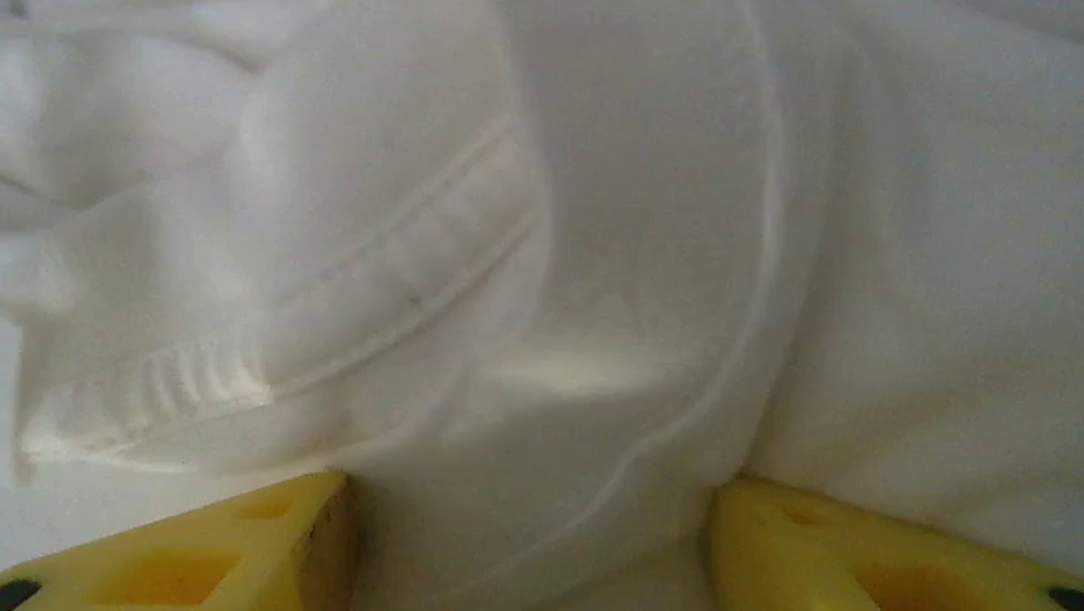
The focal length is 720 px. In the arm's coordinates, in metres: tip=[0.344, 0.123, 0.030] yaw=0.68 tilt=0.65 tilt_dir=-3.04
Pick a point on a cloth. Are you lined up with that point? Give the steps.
Cloth: pixel (753, 157)
Going straight down, the gripper lands at: (538, 509)
Offset right in the image ≈ 0.025 m
Offset up in the image ≈ 0.045 m
Image right, in the arm's axes = (cos(yaw), sin(yaw)) = (cos(0.68), sin(0.68)) = (0.778, 0.629)
Image up, in the arm's axes = (-sin(yaw), cos(yaw)) = (-0.629, 0.778)
Move = offset right * image right + offset up * image up = 0.025 * (0.778, 0.629) + 0.045 * (-0.629, 0.778) = (-0.009, 0.051) m
Goal = tip + move = (0.344, 0.123) + (-0.009, 0.051) = (0.335, 0.174) m
Distance to move = sqrt((-0.009)^2 + 0.051^2) = 0.052 m
Lined up (within 0.02 m)? 0.052 >= 0.02, so no
